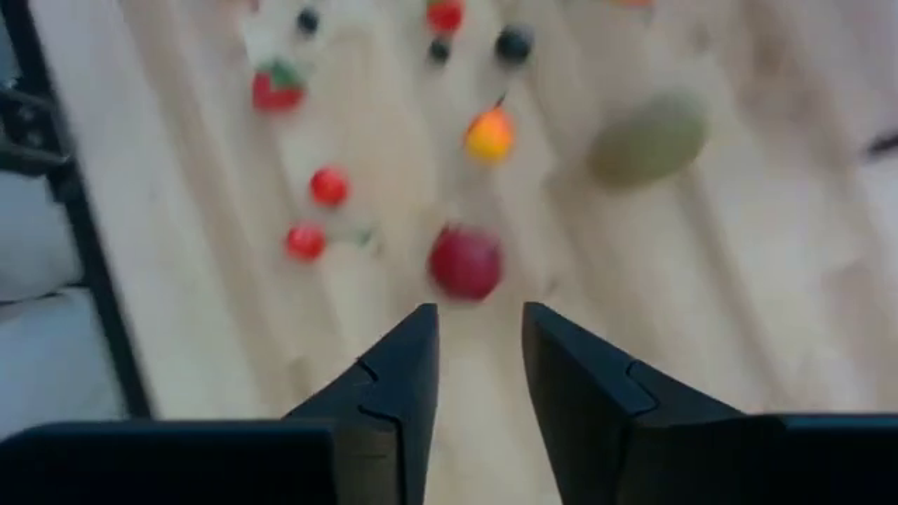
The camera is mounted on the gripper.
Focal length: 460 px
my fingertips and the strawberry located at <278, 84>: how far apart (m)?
Approximately 0.252m
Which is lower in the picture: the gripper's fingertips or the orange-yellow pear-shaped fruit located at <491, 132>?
The gripper's fingertips
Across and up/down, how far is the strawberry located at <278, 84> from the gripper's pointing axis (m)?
Left 0.119m, then up 0.053m
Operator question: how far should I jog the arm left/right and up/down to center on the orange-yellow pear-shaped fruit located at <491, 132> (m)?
Right 0.018m, then up 0.025m
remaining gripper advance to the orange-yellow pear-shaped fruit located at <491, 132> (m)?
Approximately 0.200m
